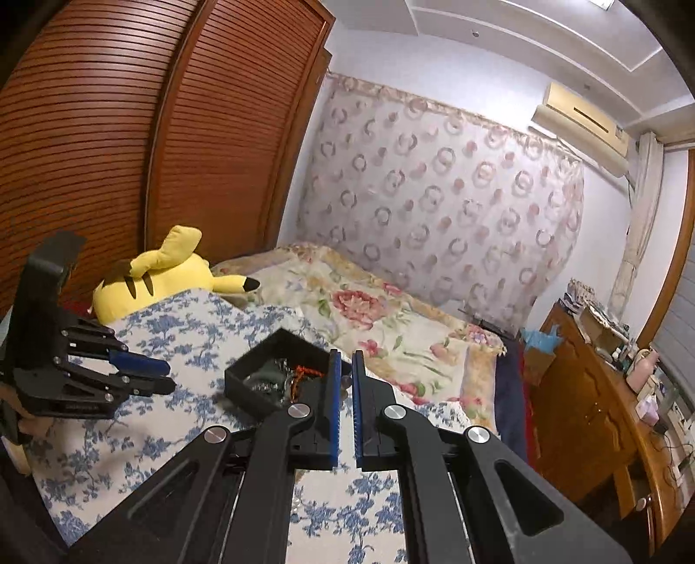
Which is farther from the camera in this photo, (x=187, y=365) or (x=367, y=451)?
(x=187, y=365)

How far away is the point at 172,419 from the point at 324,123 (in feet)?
7.86

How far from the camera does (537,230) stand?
63.30 inches

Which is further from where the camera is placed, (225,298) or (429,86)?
(429,86)

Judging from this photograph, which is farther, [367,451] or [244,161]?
[244,161]

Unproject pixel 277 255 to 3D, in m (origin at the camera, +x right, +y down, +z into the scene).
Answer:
(-0.361, -0.197, 1.368)

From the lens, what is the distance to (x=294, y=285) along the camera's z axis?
3.892ft

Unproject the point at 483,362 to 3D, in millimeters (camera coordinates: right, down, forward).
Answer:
(633, 319, 1088)

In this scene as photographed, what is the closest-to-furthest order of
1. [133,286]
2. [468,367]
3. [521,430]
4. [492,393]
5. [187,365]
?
[187,365] → [133,286] → [521,430] → [492,393] → [468,367]

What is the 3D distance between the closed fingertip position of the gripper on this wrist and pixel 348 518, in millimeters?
228

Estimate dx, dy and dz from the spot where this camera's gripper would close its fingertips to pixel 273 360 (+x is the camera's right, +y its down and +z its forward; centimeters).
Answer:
(-11.6, 7.0, 27.5)

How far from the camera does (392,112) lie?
1776mm

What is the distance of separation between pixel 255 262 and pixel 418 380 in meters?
0.86

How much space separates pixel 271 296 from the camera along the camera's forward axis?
1.04 meters

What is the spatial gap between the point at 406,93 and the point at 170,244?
2.06 metres

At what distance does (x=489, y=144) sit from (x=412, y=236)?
3.250 ft

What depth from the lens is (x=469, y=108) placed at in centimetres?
154.4

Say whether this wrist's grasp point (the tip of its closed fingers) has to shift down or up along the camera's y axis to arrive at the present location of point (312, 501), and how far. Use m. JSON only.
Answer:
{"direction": "down", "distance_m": 0.193}

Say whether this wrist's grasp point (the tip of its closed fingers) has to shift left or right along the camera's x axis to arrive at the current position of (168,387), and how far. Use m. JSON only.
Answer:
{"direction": "left", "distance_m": 0.153}

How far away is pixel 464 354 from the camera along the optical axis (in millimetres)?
1108

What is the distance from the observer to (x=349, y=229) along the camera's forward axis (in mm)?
2231

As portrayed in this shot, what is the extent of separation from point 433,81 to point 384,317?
1918 mm

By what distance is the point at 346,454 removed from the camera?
0.970 feet

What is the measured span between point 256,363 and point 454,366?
88.9 centimetres

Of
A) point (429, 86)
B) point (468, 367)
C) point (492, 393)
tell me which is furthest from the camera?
point (429, 86)

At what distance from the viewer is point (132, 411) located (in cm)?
23.4

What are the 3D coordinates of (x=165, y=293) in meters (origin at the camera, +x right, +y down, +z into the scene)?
(-0.500, 0.002, 0.620)
